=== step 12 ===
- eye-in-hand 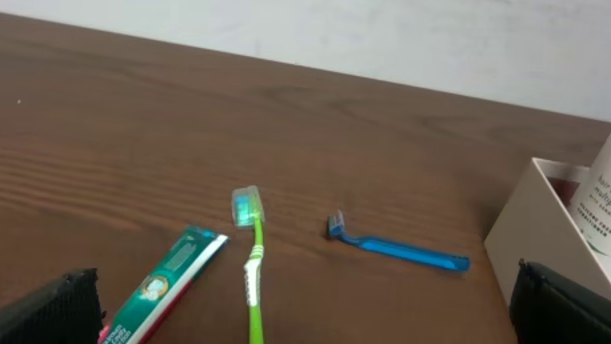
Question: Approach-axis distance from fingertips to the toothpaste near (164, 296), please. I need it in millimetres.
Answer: 116 mm

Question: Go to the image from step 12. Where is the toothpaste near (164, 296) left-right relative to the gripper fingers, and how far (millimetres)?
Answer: 78 mm left

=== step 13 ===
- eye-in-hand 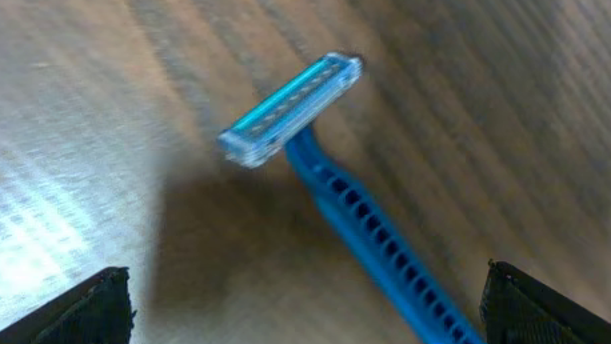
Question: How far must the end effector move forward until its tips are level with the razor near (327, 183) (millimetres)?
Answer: 27 mm

